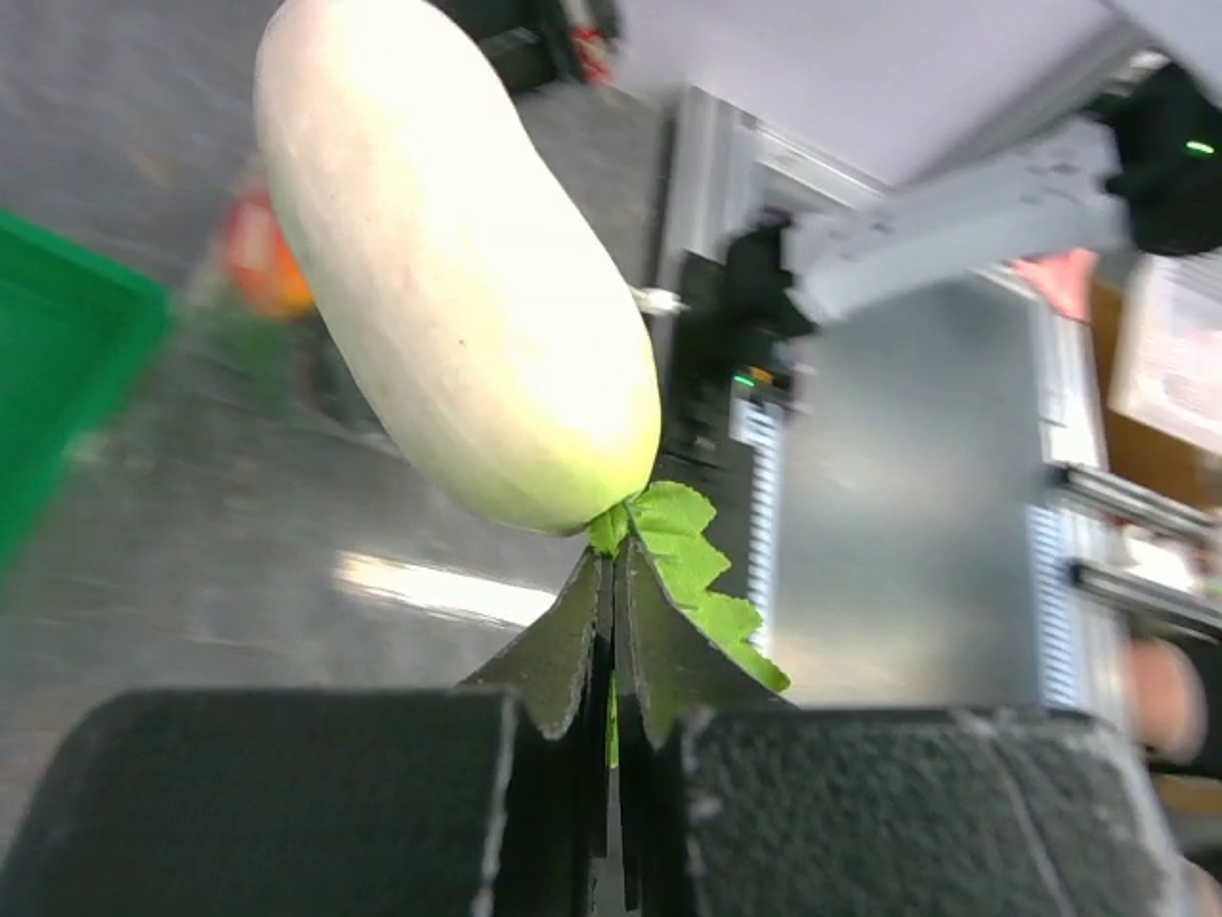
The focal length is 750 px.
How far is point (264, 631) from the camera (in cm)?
44.8
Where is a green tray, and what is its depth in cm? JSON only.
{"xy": [83, 319], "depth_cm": 44.7}
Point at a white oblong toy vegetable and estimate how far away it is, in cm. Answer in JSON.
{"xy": [478, 306], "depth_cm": 12.8}
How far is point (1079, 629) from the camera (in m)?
0.79
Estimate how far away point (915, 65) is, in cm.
71.8
